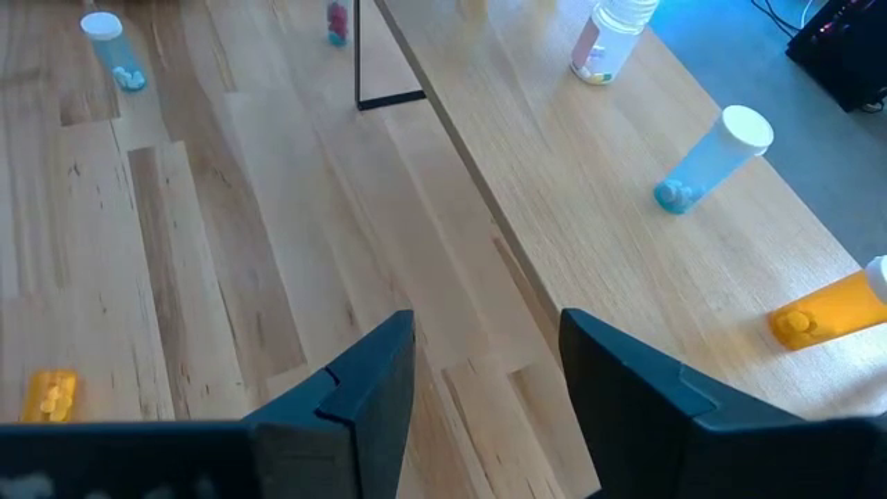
- An arrow in the image starts at the pale bluish bottle @ (x=100, y=22) and ends at the orange bottle @ (x=841, y=309). Ignoring vertical movement, which way does it point, right or left?
= right
- From the camera's view, would pushing the orange bottle @ (x=841, y=309) on its right side make it slide toward the pale bluish bottle @ (x=100, y=22)?
= yes
